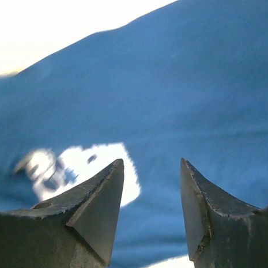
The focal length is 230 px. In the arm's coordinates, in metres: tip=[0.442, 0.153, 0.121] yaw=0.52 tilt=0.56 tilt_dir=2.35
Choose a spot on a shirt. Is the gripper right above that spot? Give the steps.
Shirt: at (217, 98)
Going straight down, the gripper lands at: (171, 120)
Offset right in the picture ≈ 0.049 m
Offset up in the picture ≈ 0.026 m
Picture right, in the arm's axes = (cos(yaw), sin(yaw)) = (cos(0.52), sin(0.52)) = (0.868, 0.497)
Picture up, in the arm's axes = (-sin(yaw), cos(yaw)) = (-0.497, 0.868)
Move = offset right × picture right + offset up × picture up = 0.049 × (0.868, 0.497) + 0.026 × (-0.497, 0.868) = (0.030, 0.047) m
New position = tip + move = (0.442, 0.153) + (0.030, 0.047) = (0.472, 0.200) m
Distance to move = √(0.030² + 0.047²) = 0.056 m
Lined up (within 0.02 m)? 0.056 ≥ 0.02, so no
